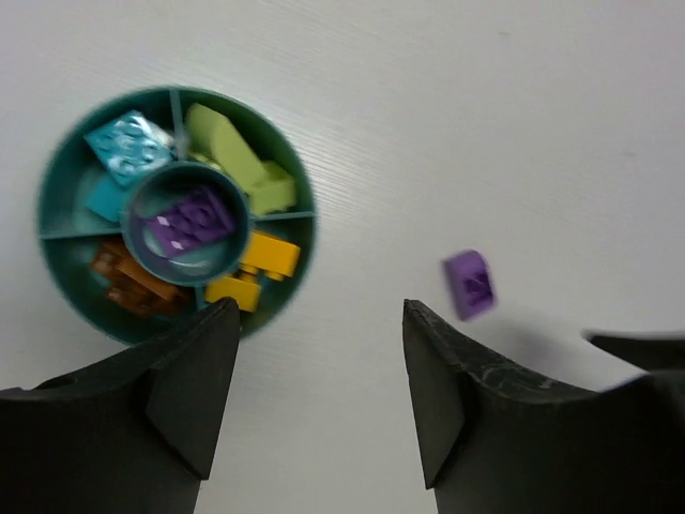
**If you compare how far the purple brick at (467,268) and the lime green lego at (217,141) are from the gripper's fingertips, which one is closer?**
the lime green lego

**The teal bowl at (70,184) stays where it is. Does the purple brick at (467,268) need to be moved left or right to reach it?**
left

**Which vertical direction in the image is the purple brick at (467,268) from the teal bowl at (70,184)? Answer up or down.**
down

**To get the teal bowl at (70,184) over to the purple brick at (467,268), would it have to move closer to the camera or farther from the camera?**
farther

